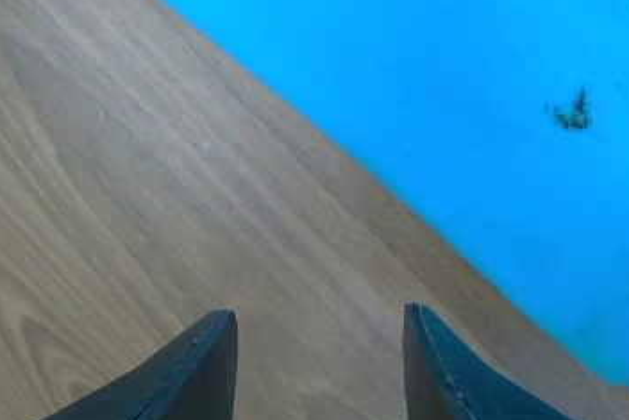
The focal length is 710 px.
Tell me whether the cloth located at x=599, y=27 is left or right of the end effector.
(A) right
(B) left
(A) right
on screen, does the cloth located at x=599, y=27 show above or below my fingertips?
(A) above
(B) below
(A) above
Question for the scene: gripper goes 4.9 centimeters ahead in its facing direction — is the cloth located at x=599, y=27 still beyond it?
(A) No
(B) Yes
(B) Yes
